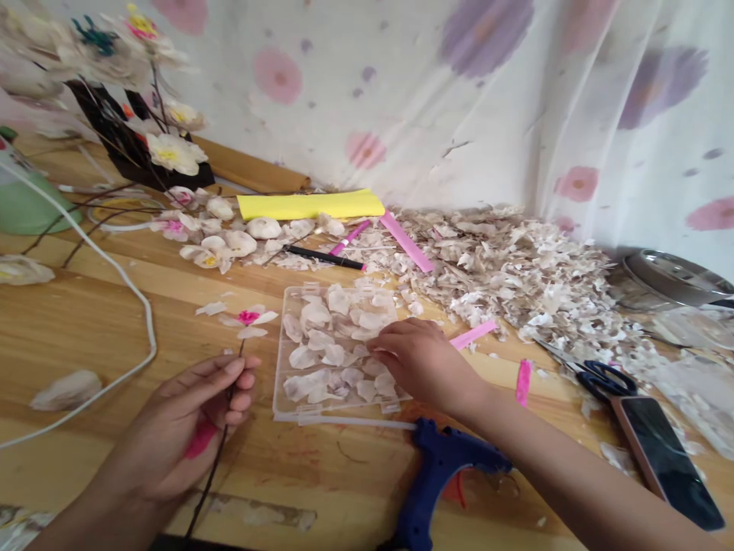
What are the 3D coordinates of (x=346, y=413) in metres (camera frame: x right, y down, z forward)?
(-0.022, 0.190, 0.247)

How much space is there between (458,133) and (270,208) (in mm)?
341

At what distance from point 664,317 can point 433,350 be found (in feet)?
2.06

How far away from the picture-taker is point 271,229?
36.3 centimetres

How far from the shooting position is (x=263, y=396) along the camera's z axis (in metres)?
0.24

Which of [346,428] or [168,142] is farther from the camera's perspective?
[168,142]

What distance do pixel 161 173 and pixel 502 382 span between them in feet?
2.07

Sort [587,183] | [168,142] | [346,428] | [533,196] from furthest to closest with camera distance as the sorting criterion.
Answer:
[533,196] → [587,183] → [168,142] → [346,428]

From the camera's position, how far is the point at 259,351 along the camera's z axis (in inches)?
10.53

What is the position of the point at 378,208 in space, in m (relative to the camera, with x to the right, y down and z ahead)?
(0.023, -0.175, 0.473)

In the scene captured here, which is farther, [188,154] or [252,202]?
[252,202]

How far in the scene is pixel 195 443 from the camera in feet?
0.59

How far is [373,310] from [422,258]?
5.80 inches

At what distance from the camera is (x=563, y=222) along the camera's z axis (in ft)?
1.52

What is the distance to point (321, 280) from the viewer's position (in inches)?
14.28

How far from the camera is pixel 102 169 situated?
392mm

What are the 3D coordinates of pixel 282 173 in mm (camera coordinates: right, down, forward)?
(-164, -262, 469)

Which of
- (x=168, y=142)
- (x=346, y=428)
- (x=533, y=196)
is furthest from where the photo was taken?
(x=533, y=196)

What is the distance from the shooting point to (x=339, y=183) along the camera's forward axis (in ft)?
1.65

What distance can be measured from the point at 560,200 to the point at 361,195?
1.166 feet

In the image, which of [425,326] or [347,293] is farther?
[347,293]

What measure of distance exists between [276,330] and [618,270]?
658 millimetres

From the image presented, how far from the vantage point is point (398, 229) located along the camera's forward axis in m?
0.46
